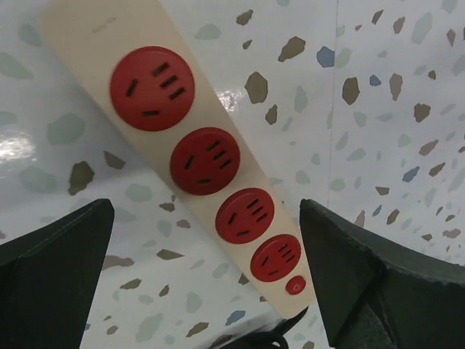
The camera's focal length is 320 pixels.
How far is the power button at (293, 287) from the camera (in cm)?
21.8
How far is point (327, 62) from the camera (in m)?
0.201
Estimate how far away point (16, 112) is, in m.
0.149
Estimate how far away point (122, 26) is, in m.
0.127
